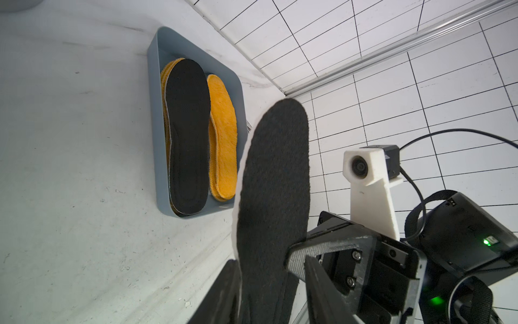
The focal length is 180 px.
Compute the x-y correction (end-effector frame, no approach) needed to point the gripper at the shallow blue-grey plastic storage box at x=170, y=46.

Left 0.154 metres, up 0.112 metres

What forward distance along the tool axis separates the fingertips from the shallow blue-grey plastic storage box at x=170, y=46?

0.278 metres

